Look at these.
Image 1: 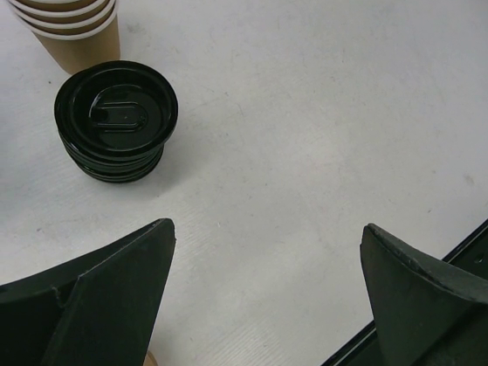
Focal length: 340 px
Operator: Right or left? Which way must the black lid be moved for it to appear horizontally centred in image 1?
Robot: right
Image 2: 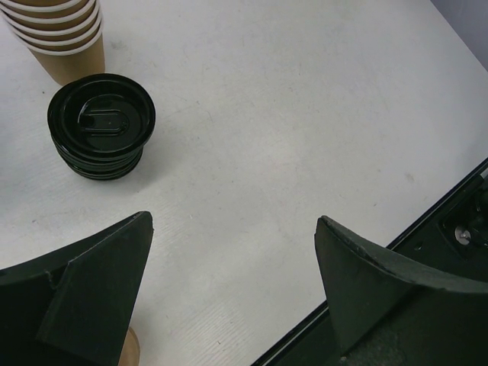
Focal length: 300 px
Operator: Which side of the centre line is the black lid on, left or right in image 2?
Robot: left
